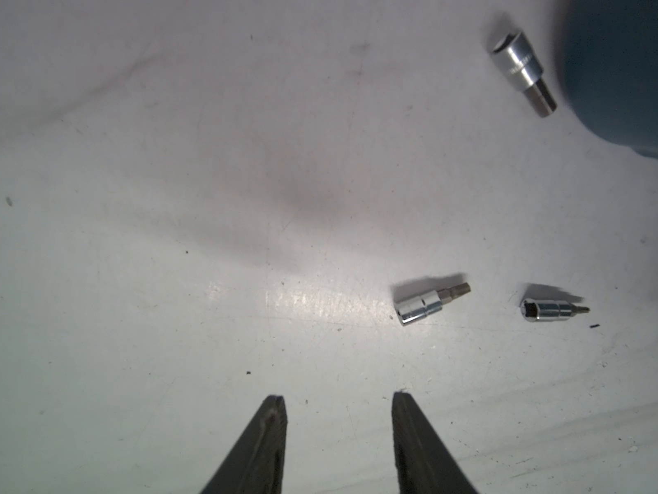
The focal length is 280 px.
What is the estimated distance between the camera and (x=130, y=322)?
131 mm

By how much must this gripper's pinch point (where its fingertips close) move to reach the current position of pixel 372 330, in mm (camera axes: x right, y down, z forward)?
(24, -9, 52)

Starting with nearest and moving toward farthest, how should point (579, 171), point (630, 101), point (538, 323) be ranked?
point (630, 101) < point (579, 171) < point (538, 323)

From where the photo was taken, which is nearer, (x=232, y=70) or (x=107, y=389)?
(x=232, y=70)

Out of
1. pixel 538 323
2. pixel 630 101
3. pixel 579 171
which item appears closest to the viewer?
pixel 630 101

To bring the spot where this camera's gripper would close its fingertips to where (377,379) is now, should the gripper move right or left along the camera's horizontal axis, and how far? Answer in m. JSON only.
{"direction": "right", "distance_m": 0.030}

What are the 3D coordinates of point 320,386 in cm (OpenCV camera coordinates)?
(-0.5, 7.5, 15.8)

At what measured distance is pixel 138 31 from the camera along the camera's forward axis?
9.1 centimetres

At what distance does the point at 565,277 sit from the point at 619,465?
0.662 feet

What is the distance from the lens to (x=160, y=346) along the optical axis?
0.450 feet

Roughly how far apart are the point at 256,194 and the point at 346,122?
45 mm

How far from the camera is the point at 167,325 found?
133mm

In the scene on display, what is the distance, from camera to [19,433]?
0.487 ft

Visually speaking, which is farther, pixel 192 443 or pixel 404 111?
pixel 192 443

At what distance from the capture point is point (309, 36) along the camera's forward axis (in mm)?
96

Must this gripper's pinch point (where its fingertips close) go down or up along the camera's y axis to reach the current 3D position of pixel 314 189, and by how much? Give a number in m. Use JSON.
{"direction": "up", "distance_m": 0.073}

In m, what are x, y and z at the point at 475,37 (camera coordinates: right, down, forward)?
(0.054, -0.072, 0.102)

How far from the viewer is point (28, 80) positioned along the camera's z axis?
3.63 inches

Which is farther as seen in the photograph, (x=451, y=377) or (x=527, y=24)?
(x=451, y=377)

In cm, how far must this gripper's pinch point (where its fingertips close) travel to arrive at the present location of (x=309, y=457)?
11.6

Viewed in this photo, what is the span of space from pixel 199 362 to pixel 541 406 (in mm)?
218

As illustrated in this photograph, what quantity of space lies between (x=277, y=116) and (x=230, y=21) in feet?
0.102

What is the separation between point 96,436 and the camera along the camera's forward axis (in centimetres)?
15.5

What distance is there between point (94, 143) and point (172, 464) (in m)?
0.177

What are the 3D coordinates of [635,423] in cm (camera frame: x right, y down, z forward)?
(22.5, 12.1, 20.6)

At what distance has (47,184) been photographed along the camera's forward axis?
0.105 metres

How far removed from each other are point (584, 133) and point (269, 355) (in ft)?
0.571
